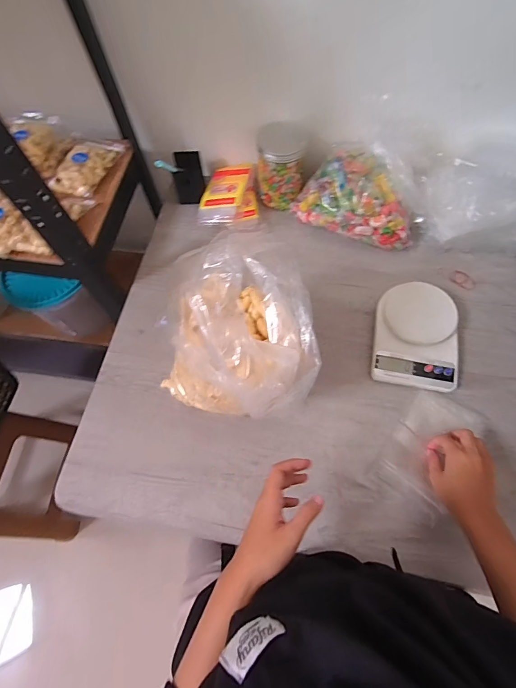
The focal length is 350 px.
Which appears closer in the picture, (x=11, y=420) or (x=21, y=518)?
(x=11, y=420)

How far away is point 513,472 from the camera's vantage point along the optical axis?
51.2cm

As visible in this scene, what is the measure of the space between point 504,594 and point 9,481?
148.1cm

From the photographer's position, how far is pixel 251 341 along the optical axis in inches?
16.45

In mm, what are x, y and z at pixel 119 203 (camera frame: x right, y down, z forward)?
(-262, -266, 666)

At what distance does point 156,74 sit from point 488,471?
822mm

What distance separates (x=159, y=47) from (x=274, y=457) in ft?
2.306

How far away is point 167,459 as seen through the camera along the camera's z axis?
1.757 feet

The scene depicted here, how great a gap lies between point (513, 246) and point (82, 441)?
81.1 centimetres

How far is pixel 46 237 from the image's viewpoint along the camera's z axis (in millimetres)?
521

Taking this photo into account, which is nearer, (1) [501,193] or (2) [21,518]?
(1) [501,193]

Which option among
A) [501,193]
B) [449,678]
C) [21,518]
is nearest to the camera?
[449,678]

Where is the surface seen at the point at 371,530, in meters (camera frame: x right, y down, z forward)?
(0.157, 0.258, 0.487)

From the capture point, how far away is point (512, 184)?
573mm

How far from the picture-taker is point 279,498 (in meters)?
0.375

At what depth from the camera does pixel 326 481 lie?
507mm

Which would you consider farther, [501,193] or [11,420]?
[11,420]

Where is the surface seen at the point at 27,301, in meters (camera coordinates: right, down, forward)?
(-0.546, -0.101, 0.838)

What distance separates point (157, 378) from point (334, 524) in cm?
35.5

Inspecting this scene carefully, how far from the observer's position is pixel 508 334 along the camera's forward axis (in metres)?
0.602

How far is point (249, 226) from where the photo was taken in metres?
0.706

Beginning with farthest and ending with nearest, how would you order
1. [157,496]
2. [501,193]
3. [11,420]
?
[11,420]
[501,193]
[157,496]

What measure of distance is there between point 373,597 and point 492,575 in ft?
0.814
